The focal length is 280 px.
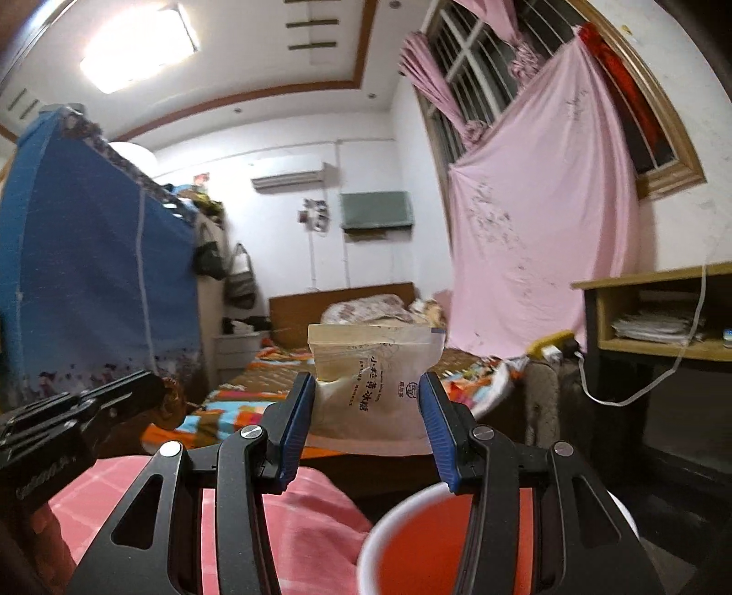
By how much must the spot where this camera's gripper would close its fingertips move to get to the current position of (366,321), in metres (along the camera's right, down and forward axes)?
(0.024, 0.089, 2.061)

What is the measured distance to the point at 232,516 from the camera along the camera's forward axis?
0.147 ft

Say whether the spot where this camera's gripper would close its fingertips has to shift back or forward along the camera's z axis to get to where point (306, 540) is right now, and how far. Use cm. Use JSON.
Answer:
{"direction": "forward", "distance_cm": 5.2}

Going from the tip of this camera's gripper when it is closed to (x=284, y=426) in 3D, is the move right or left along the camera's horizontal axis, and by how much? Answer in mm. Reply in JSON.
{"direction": "left", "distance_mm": 26}

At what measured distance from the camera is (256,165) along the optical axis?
255.9 cm

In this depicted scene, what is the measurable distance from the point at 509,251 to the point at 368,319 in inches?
48.20

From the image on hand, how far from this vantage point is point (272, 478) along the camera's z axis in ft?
0.208

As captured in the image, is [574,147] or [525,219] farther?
[525,219]

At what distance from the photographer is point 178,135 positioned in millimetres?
2505

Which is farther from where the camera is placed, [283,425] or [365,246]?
[365,246]

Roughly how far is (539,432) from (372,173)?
2875 mm

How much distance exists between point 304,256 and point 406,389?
2719 millimetres

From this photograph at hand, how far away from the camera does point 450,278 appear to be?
2047 mm

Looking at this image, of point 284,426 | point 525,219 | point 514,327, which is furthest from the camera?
point 514,327

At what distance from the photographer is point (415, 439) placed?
106 mm

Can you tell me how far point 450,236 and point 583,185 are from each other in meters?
1.242

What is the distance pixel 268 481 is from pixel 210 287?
247.7 cm

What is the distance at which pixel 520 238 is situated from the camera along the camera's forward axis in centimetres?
115.9

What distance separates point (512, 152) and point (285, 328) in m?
2.279

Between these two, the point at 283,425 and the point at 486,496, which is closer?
the point at 486,496

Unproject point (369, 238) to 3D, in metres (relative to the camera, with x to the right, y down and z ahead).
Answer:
(0.070, -0.682, 2.796)

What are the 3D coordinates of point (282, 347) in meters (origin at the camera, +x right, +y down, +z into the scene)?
(-0.725, 0.377, 2.456)

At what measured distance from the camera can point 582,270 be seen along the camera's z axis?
0.786m

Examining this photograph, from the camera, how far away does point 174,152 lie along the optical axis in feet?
8.549

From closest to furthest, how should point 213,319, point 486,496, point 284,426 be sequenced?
point 486,496, point 284,426, point 213,319

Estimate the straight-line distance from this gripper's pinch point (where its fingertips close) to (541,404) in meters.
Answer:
0.740

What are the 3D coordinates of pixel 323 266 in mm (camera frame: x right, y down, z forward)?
(-385, -388, 2734)
